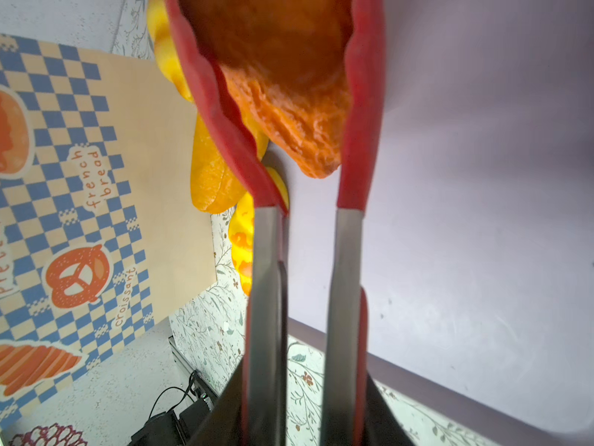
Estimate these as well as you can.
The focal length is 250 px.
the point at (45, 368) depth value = 21.4 centimeters.
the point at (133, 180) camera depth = 24.9 centimeters.
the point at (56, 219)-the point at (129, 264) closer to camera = The point at (56, 219).
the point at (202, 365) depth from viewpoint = 58.3 centimeters.
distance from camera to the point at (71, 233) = 21.1 centimeters.
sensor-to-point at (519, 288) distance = 11.6 centimeters.
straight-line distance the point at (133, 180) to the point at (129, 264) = 8.1 centimeters.
